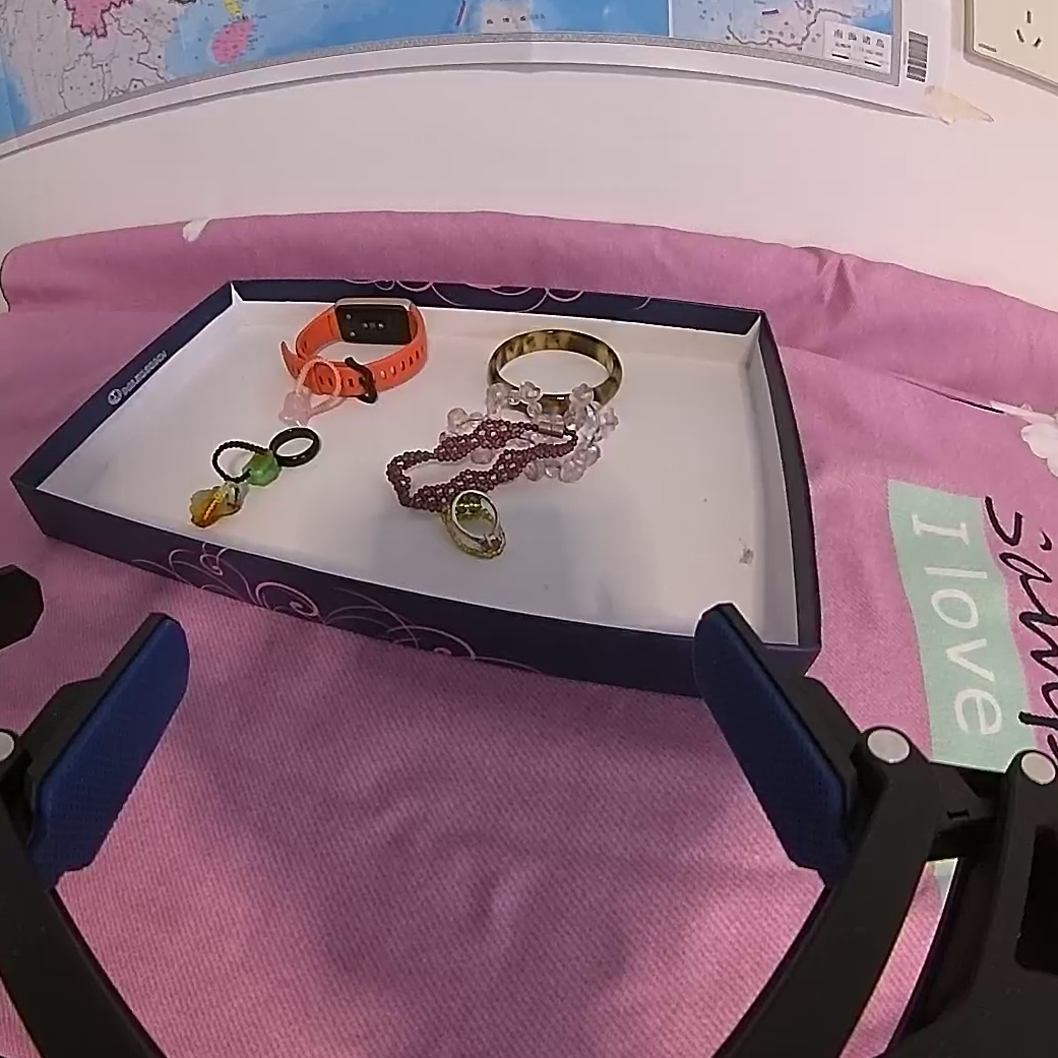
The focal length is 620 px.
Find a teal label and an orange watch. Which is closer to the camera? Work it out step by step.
Teal label: at (939, 532), depth ~ 18.5 cm
Orange watch: at (369, 321), depth ~ 31.9 cm
Depths: 18.5 < 31.9
Answer: teal label
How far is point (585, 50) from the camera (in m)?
0.288
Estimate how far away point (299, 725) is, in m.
0.166
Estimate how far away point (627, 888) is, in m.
0.119
